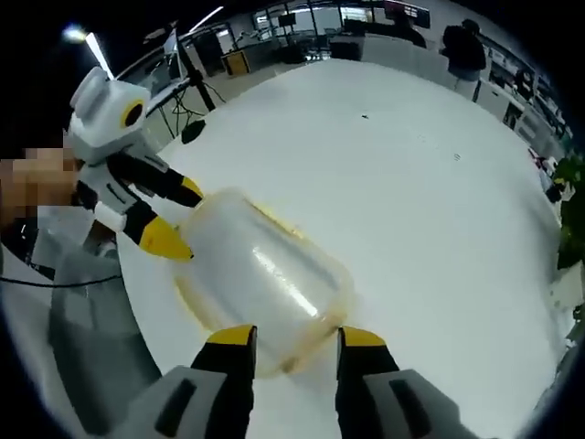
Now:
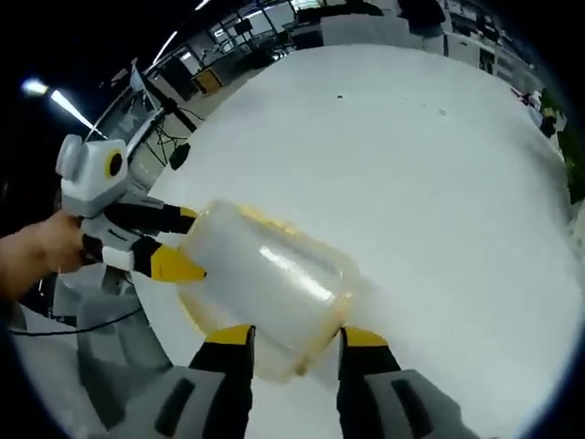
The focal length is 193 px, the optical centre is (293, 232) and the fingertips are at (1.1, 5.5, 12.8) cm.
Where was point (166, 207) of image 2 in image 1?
[170, 171]
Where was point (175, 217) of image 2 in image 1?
[176, 185]
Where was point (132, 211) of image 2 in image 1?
[135, 166]
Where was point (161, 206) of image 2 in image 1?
[164, 169]
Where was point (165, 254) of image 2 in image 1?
[160, 229]
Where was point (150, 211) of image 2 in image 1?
[152, 170]
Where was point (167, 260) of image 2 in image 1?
[160, 234]
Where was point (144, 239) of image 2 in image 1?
[140, 203]
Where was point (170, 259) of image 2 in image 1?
[163, 234]
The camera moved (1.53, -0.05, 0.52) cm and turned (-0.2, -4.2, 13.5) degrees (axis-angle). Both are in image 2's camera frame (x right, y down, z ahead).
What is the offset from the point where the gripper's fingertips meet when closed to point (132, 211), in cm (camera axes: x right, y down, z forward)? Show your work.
Match in image 1: (135, 166)
Lens distortion: too large to triangulate
Depth by eye ~ 15.7 cm
Right of the camera ~ -17.6 cm
Down from the camera ~ -2.3 cm
Offset = (right, down, depth) - fingertips = (-17.6, -2.3, 15.7) - (1.1, 5.5, 12.8) = (-18.7, -7.8, 2.9) cm
Would closing now pinch that exact spot? no
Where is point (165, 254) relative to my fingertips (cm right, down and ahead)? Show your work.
Match in image 1: (160, 229)
Lens distortion: too large to triangulate
Depth by eye ~ 13.6 cm
Right of the camera ~ -10.7 cm
Down from the camera ~ 1.8 cm
Offset = (right, down, depth) - fingertips = (-10.7, 1.8, 13.6) - (1.1, 5.5, 12.8) = (-11.8, -3.7, 0.8) cm
Would closing now pinch that exact spot? no
